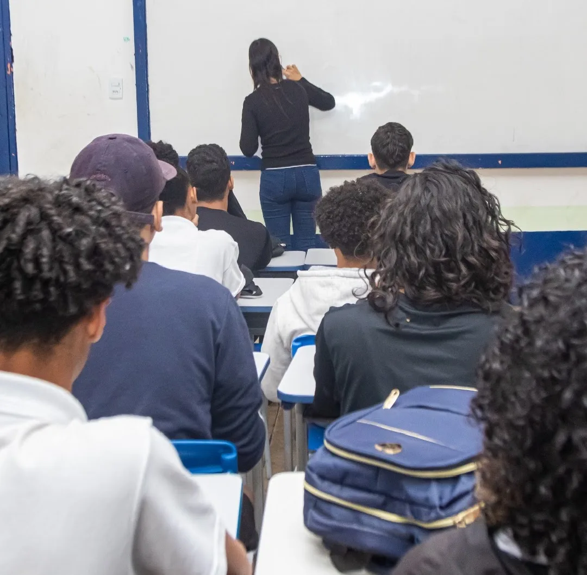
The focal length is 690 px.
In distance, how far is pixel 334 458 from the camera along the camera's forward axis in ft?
2.99

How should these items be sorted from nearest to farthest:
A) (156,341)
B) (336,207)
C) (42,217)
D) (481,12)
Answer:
(42,217)
(156,341)
(336,207)
(481,12)

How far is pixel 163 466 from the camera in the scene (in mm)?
689

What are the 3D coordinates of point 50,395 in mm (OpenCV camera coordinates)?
(-248, 110, 708)

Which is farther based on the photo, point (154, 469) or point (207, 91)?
point (207, 91)

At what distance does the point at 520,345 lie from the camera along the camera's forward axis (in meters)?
0.53

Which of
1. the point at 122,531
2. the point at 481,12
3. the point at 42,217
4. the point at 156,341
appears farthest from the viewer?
the point at 481,12

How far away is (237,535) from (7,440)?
1.64ft

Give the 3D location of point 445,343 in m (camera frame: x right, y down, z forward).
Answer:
(0.29, 0.11, 1.31)

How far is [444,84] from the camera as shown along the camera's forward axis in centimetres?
434

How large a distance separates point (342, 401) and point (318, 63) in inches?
132

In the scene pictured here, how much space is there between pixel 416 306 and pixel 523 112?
3.41 metres

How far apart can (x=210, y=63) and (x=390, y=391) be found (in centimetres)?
356

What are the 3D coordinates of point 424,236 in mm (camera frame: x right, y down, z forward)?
(264, -103, 1402)

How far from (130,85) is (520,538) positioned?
4.43 metres

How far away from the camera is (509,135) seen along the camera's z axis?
438 centimetres

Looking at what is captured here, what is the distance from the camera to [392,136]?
334 cm

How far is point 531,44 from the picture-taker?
4270 mm

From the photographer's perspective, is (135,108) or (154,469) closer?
(154,469)

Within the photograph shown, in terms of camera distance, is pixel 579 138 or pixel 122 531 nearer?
pixel 122 531

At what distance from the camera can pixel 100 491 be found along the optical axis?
2.11 ft

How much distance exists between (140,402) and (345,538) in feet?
1.67

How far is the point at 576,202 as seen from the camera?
4.47m
